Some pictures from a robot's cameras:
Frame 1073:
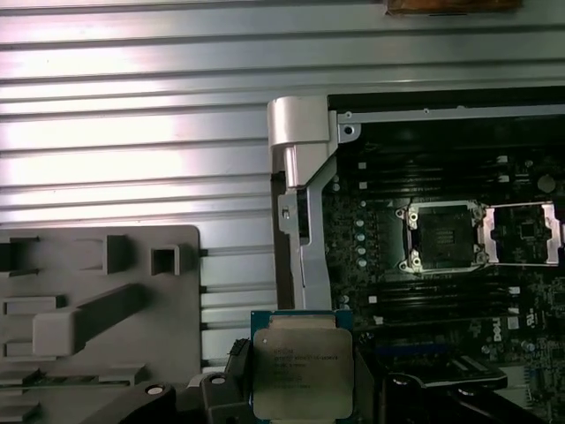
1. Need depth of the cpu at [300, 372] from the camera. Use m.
0.148
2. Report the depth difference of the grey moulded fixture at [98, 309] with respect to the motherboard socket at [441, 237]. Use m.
-0.089
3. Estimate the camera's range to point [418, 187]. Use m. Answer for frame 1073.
0.369
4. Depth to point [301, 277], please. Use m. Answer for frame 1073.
0.221
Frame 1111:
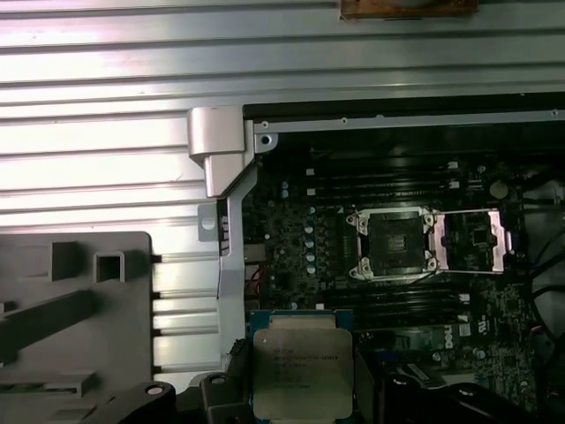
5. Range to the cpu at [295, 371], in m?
0.148
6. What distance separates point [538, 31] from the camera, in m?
0.400
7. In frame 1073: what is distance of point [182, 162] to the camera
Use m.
0.385
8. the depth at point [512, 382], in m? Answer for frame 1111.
0.366
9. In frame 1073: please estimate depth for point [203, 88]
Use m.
0.388
